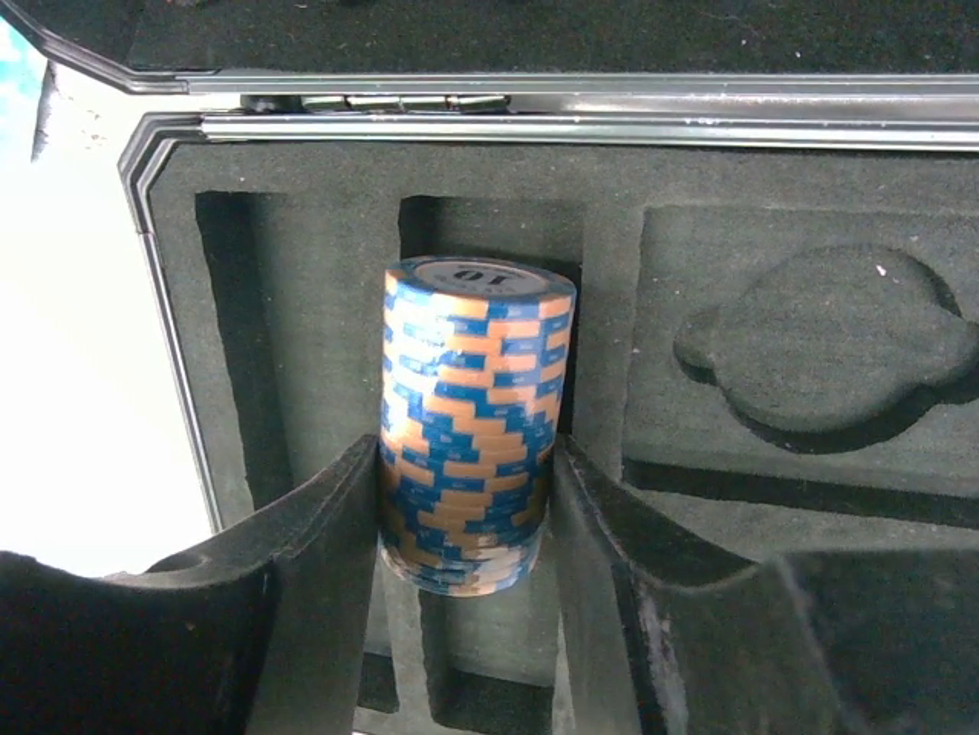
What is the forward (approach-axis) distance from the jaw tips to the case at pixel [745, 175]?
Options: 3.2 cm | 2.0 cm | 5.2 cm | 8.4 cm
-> 2.0 cm
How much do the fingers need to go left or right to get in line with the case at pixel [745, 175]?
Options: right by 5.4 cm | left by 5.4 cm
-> right by 5.4 cm
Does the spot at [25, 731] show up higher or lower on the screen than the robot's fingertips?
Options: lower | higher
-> lower
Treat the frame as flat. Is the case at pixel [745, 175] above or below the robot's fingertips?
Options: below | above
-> above
